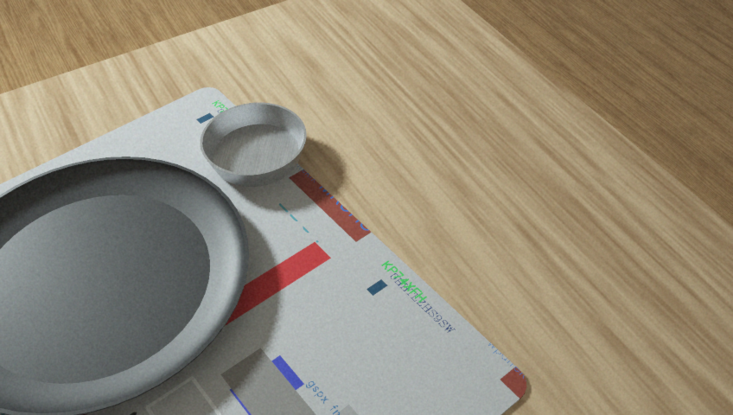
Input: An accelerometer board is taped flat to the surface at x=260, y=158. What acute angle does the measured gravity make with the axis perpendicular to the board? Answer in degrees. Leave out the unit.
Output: 0
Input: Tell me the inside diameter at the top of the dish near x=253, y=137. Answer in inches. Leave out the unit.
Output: 3
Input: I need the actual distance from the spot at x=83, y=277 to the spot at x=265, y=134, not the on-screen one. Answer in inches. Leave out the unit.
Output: 7
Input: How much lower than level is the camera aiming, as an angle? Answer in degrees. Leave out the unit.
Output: 48
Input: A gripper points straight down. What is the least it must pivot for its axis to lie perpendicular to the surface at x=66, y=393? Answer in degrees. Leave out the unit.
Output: 16
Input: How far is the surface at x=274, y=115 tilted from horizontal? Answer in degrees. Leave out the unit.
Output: 72
